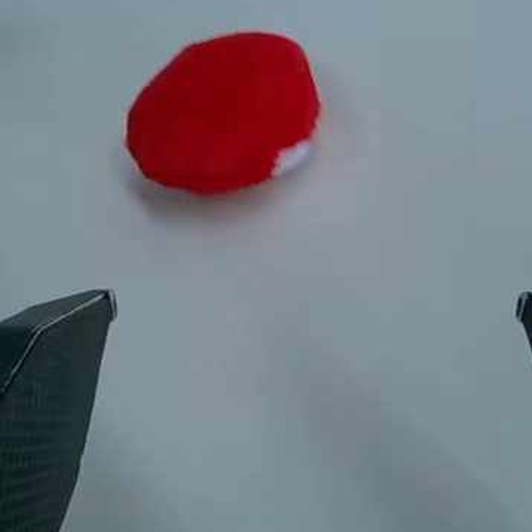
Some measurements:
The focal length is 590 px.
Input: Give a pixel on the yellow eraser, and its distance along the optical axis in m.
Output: I don't see any yellow eraser in this image.
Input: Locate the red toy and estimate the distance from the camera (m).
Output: (226,110), 0.19m
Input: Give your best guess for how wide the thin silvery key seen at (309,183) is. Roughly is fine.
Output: I don't see any thin silvery key in this image.
